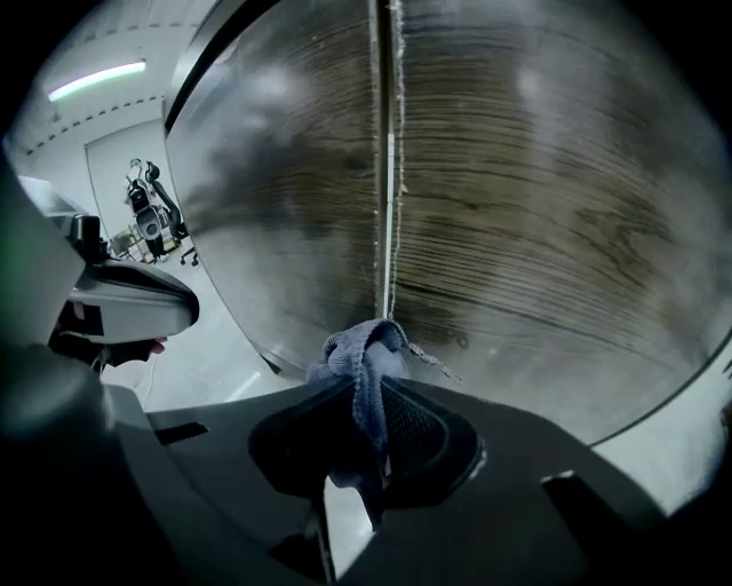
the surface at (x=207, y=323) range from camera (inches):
27.8
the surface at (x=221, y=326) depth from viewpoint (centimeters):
69.6
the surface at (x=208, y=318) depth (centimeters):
73.1
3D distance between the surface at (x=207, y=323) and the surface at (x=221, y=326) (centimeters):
11.5
